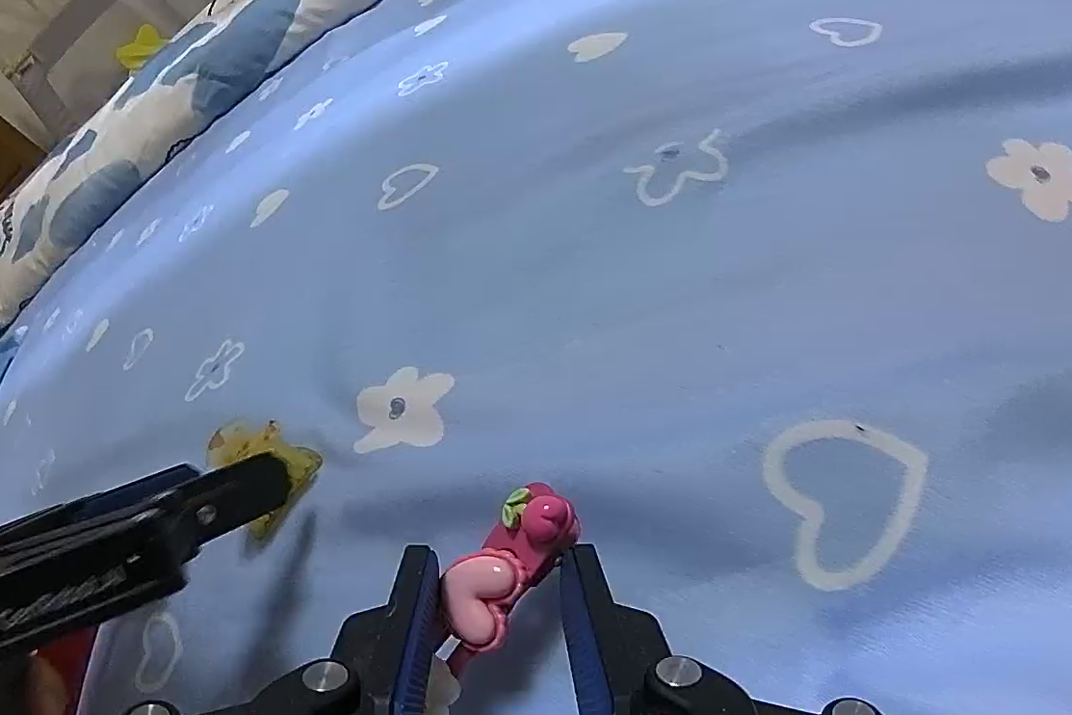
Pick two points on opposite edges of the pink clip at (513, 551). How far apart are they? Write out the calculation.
Actual size ≈ 3.6 cm
Endpoints: (454, 634), (556, 494)
Apparent size = √((556 − 454)² + (634 − 494)²) = 173 px
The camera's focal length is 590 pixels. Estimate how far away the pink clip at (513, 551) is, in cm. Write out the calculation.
Depth = focal length × actual size ÷ apparent size = 590 × 3.6 ÷ 173 = 12.3 cm
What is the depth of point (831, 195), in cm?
15.9
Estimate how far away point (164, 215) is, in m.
0.556
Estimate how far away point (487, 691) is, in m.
0.130
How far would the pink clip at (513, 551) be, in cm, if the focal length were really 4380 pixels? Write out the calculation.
Depth = focal length × actual size ÷ apparent size = 4380 × 3.6 ÷ 173 = 91.1 cm
